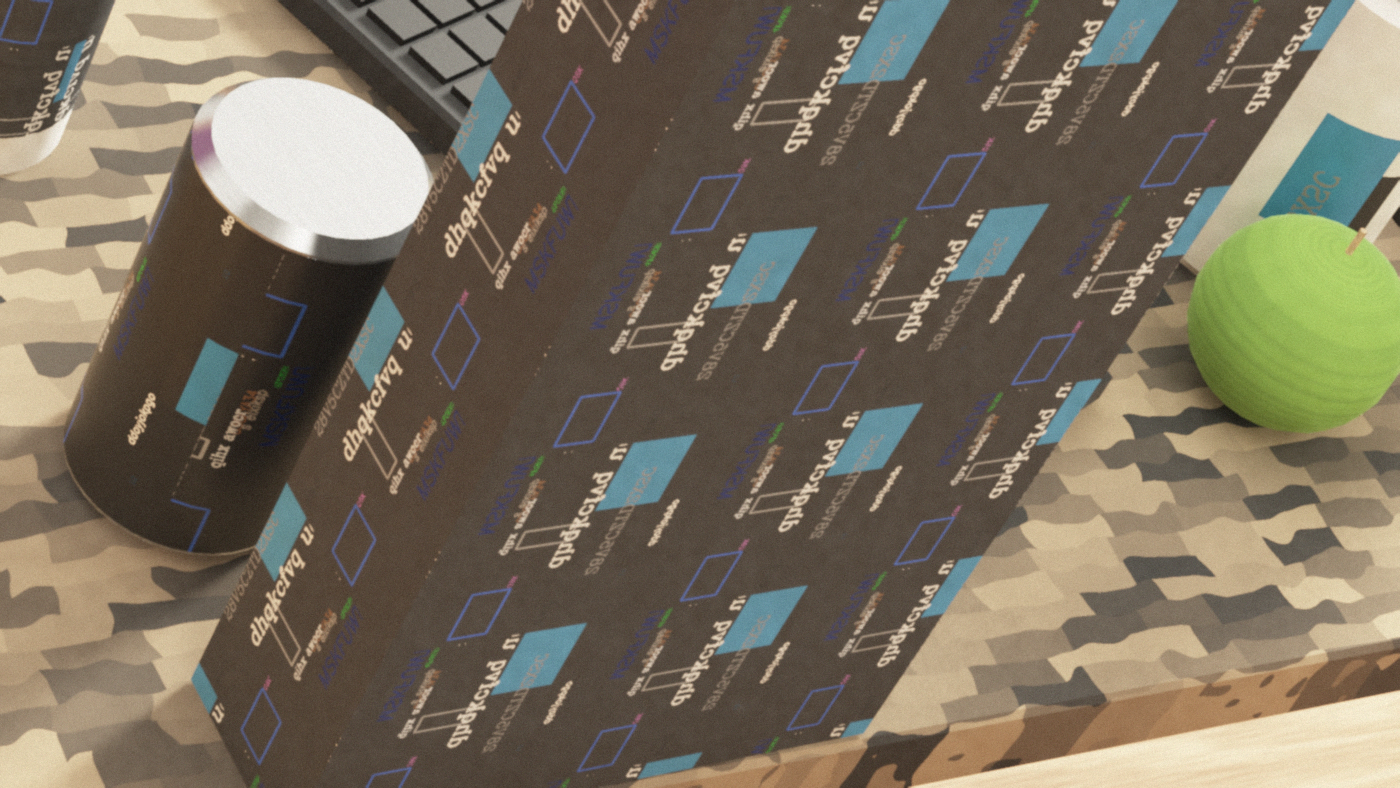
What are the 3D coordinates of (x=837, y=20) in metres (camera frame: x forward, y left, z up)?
(0.834, -0.029, 0.079)

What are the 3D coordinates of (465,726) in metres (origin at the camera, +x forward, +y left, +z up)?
(0.994, 0.059, -0.084)

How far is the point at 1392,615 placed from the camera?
1246mm

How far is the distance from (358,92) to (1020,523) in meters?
0.245

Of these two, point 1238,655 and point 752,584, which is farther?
point 1238,655

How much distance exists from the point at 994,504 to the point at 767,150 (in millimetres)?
210

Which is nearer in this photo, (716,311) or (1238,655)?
(716,311)

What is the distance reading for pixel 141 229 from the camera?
113.7 cm

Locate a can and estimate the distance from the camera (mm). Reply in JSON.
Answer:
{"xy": [241, 311], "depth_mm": 991}

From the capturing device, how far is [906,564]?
41.09 inches

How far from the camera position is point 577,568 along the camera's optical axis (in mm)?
960

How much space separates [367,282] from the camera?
99.0 centimetres

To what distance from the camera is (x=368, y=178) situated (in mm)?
999

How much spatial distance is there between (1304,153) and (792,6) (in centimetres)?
49.6

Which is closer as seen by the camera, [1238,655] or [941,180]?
[941,180]

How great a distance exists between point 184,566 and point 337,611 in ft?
0.339

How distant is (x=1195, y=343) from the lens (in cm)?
126.9

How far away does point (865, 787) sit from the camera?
3.713 ft
